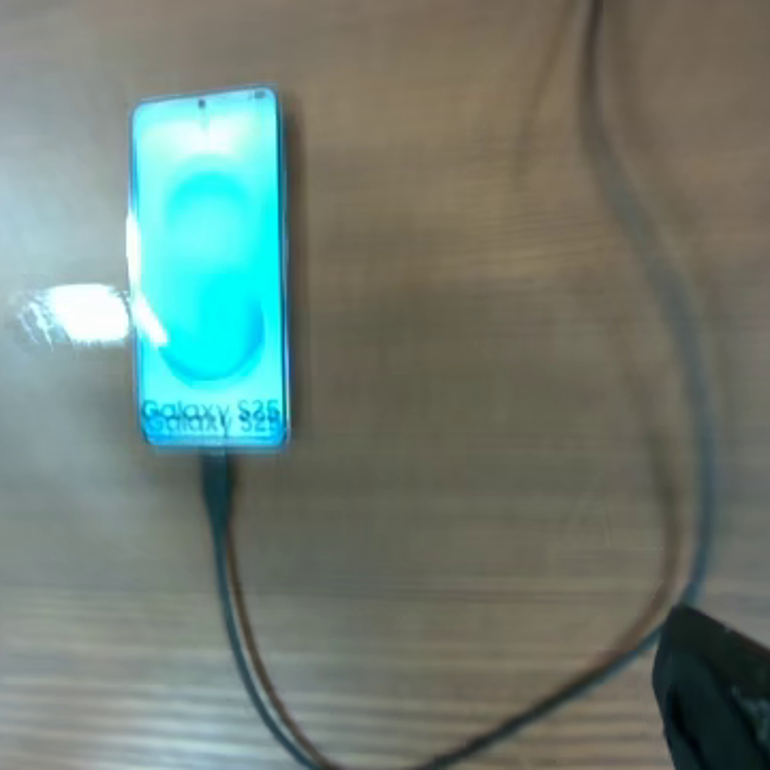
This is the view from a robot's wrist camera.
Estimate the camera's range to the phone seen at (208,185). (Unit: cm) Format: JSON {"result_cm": 30.6}
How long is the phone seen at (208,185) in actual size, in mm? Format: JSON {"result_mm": 156}
